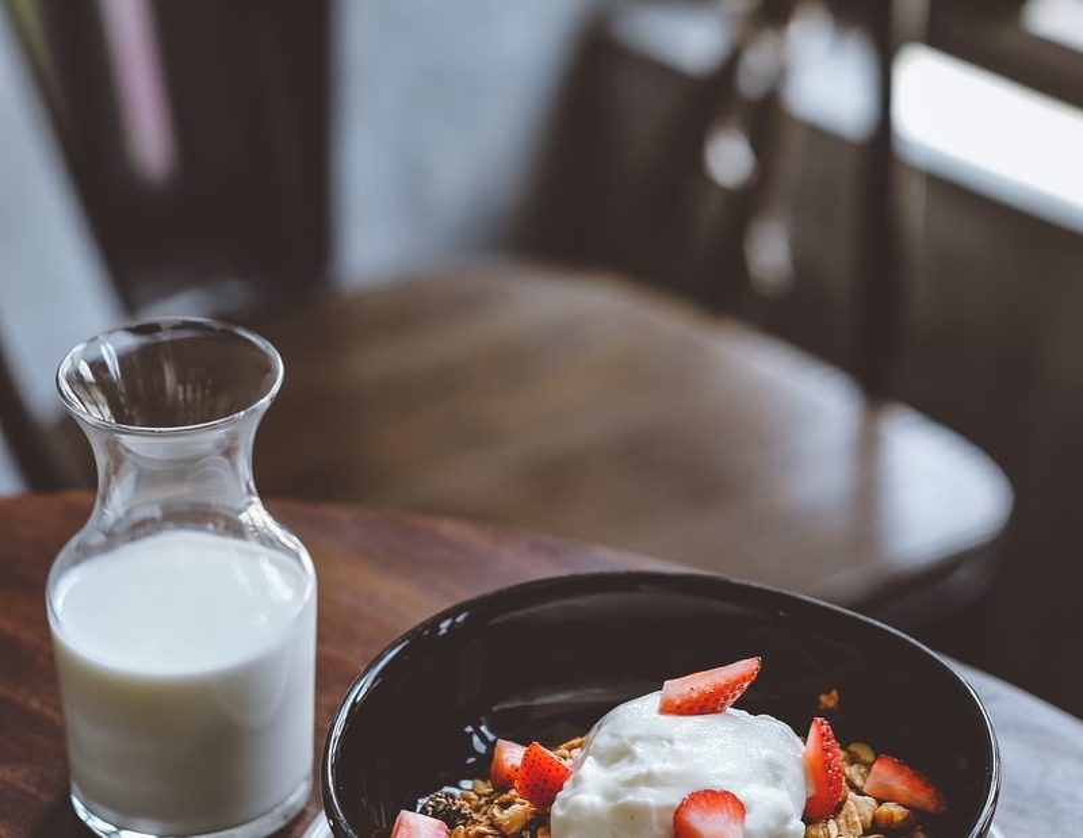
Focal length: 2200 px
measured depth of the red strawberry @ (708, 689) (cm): 53.6
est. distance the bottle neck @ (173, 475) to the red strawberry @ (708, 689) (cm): 14.2
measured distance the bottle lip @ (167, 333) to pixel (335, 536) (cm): 12.8
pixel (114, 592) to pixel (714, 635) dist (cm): 15.5
